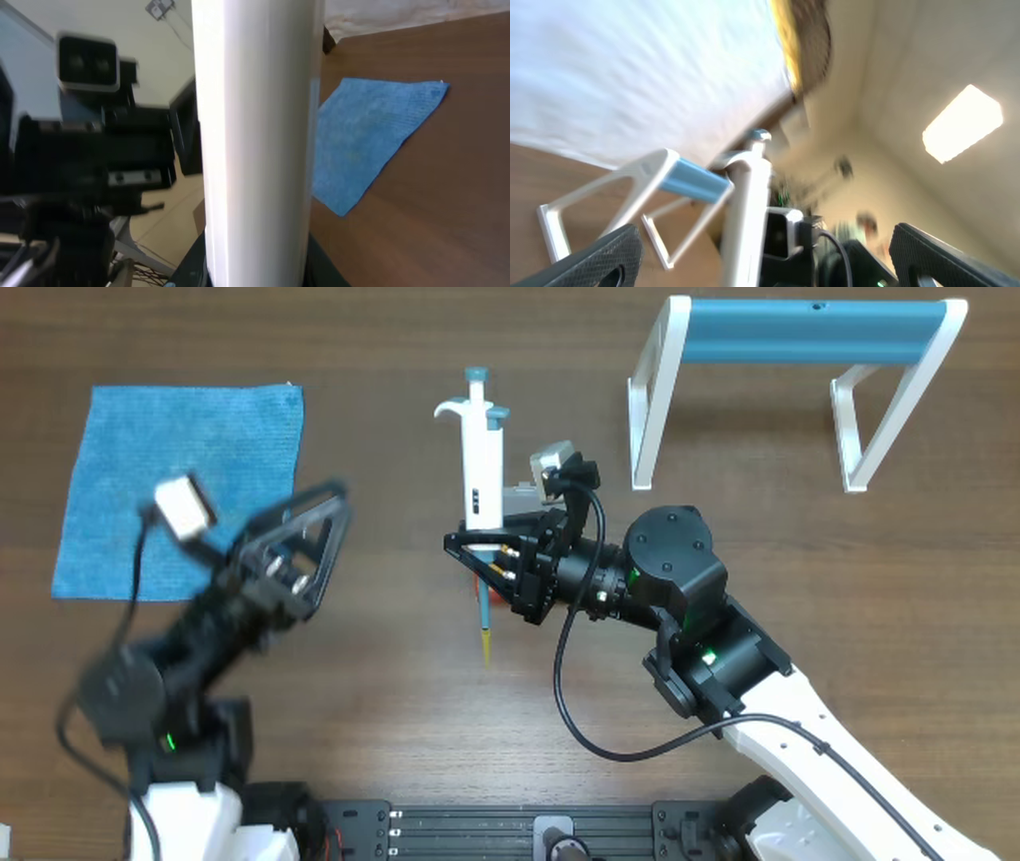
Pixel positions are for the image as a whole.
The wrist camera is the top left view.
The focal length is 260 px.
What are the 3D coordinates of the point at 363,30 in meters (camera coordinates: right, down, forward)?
(0.332, -0.347, 0.781)

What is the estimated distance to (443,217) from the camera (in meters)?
0.340

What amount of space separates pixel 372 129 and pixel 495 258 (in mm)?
290

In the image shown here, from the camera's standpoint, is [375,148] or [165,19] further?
[165,19]

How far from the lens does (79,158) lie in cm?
17.2

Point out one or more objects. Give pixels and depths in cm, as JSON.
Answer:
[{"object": "cloth", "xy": [367, 143], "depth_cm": 51.2}, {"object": "pipette", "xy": [255, 143], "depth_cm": 4.4}]

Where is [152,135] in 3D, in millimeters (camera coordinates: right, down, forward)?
(-83, -8, 214)

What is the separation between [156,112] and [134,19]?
4.760ft

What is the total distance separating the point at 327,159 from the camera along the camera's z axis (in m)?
0.567

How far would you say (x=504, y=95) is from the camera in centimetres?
38.0

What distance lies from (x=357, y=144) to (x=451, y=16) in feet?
1.134

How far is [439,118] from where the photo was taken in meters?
0.433

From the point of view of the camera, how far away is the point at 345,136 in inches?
22.41

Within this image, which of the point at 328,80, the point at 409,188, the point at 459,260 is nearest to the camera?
the point at 459,260

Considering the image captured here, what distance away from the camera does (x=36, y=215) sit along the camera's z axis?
0.223m

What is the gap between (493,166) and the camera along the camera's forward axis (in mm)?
335

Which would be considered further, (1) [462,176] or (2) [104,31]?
(2) [104,31]

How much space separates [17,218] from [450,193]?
489mm
